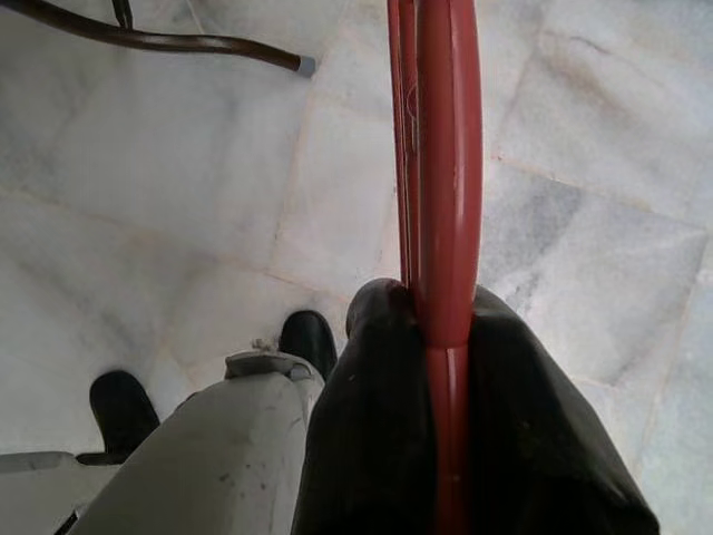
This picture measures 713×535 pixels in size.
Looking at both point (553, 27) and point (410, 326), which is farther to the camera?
point (553, 27)

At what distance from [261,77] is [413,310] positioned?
25.32 inches

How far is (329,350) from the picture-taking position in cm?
59.8

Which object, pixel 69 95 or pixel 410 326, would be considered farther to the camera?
pixel 69 95

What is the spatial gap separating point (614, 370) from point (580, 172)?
0.28m

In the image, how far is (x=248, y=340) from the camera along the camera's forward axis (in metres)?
0.61

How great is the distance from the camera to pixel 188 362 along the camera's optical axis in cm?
61.4

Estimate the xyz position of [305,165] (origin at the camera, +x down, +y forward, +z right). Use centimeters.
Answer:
(-13.9, 62.8, -7.3)

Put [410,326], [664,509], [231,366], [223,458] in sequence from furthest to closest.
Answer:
[664,509], [231,366], [223,458], [410,326]

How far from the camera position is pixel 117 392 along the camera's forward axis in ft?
1.95

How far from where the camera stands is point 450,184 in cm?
6.4

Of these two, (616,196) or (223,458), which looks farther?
(616,196)

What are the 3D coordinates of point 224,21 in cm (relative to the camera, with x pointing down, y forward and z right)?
(-35.0, 64.3, -19.2)

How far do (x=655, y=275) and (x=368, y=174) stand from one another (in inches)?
16.68

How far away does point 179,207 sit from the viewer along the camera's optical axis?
0.63m

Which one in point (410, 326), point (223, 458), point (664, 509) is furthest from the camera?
point (664, 509)

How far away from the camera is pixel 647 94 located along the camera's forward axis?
2.089ft

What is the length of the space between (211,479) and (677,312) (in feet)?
2.22

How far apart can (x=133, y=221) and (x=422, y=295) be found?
0.65 meters

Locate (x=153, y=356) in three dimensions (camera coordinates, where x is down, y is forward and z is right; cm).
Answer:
(12.5, 61.5, -28.1)

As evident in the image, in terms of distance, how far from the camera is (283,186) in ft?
2.06

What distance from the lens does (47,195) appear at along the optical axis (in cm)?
63.0

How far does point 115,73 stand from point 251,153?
23.1 centimetres
